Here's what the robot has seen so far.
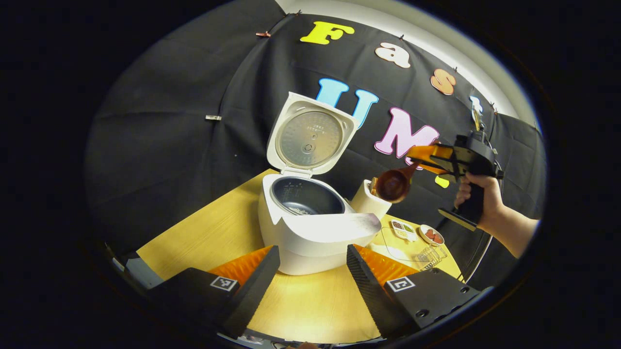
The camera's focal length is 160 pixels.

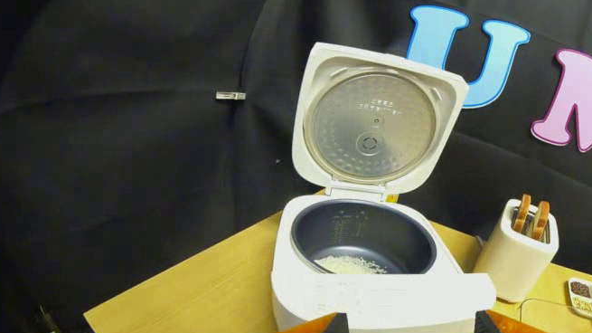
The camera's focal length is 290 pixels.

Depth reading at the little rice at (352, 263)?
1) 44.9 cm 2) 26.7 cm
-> 1
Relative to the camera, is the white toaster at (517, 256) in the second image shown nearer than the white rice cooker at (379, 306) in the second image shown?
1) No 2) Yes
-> 1
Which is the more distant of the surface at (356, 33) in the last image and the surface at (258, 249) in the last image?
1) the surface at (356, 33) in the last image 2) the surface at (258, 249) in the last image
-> 1
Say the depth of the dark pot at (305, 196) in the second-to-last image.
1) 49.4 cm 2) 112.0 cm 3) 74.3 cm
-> 1
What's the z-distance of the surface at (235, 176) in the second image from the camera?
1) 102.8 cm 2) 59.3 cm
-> 1
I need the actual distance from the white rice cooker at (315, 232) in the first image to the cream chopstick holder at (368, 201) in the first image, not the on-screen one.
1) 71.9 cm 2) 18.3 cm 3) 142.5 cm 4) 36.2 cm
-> 4
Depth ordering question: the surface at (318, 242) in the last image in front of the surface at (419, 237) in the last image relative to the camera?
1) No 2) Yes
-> 1
